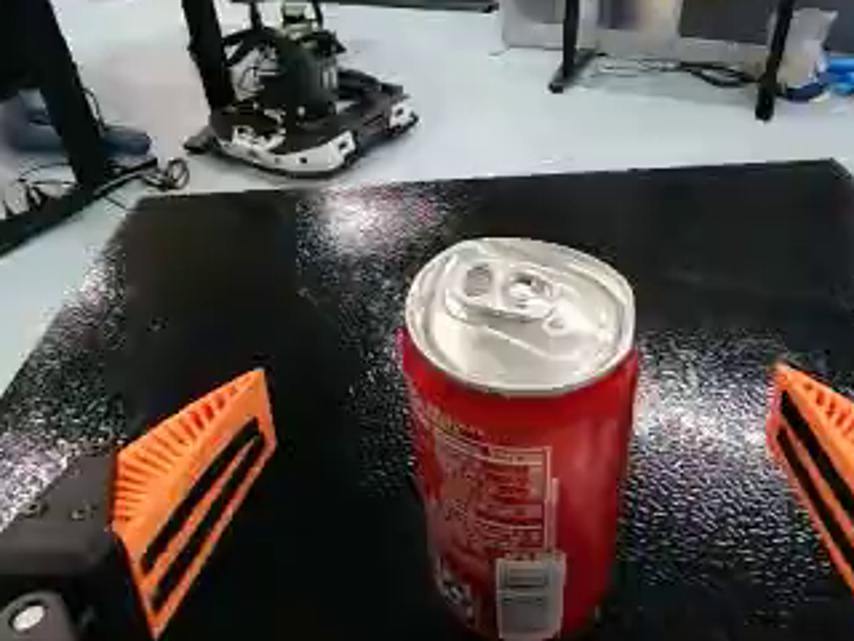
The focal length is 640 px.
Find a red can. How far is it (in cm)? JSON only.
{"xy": [516, 343], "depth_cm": 13.9}
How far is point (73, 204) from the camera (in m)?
1.86
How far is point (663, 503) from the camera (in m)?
0.23
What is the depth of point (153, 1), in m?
4.02
